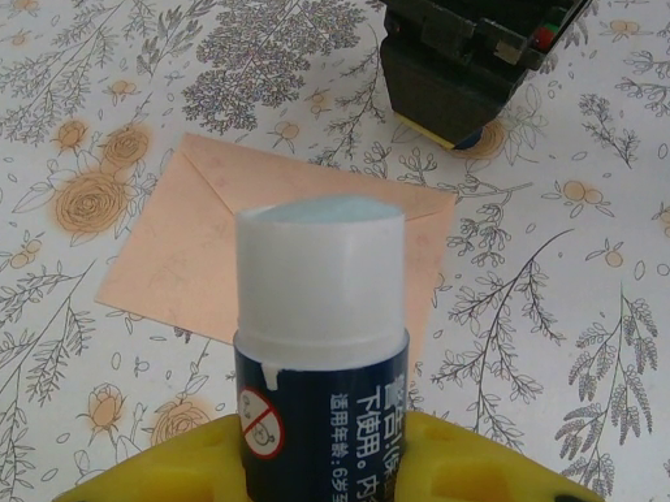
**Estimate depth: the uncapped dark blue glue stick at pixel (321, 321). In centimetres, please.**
6 centimetres

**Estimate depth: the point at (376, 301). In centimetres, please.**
6 centimetres

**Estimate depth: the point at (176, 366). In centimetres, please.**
24 centimetres

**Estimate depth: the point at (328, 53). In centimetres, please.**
33 centimetres

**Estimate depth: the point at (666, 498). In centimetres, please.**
20 centimetres

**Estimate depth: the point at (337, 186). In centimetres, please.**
28 centimetres

